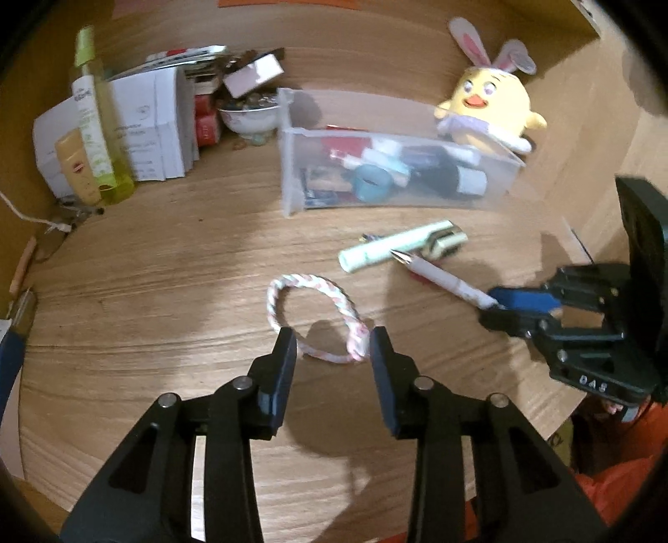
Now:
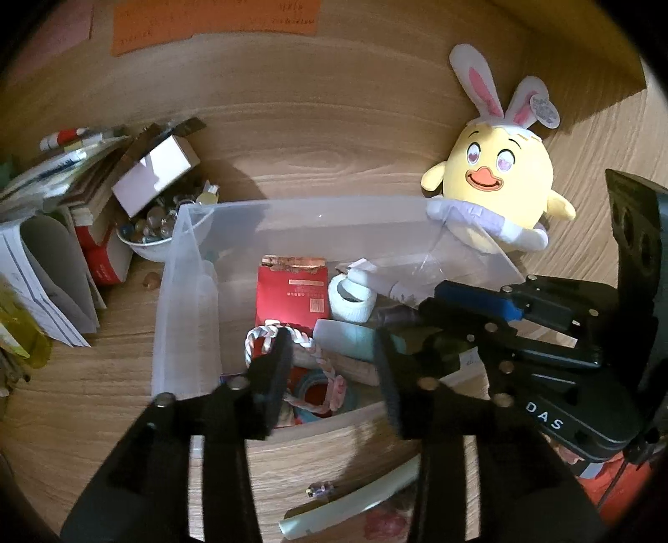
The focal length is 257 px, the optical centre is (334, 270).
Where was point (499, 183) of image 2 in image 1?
[485, 103]
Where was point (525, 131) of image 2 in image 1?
[506, 73]
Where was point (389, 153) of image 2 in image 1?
[408, 89]
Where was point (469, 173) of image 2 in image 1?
[464, 100]
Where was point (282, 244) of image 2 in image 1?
[339, 123]
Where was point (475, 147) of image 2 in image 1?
[468, 83]
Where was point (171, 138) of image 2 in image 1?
[270, 55]
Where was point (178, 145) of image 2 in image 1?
[275, 59]
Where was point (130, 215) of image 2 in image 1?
[234, 97]
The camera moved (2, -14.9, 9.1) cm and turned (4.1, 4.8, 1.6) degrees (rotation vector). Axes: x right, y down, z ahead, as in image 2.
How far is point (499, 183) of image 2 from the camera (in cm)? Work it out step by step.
Same point in image 1: (485, 103)
Lens distortion: too large to triangulate
Estimated depth: about 23.1 cm
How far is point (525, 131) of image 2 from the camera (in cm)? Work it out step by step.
Same point in image 1: (506, 73)
Lens distortion: too large to triangulate
Estimated depth: about 21.2 cm
